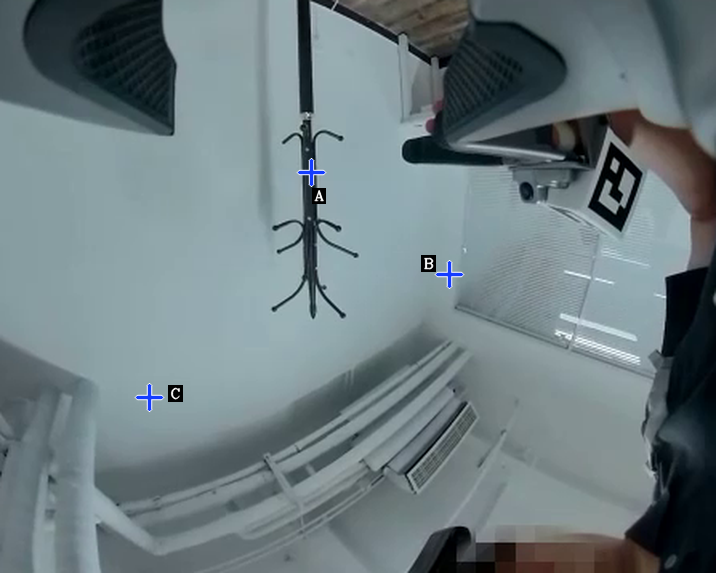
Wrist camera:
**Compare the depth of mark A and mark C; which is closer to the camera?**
Mark A.

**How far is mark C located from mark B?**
Approx. 8.5 ft.

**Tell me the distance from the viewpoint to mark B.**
Approx. 8.0 ft.

